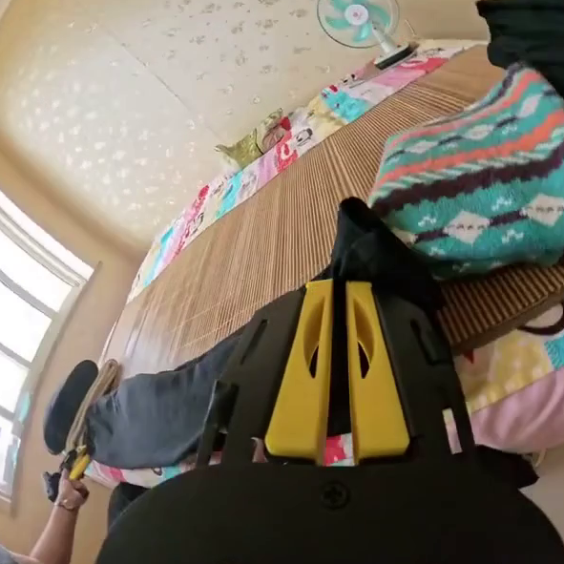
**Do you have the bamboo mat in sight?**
yes

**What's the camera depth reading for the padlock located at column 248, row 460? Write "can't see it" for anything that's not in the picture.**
can't see it

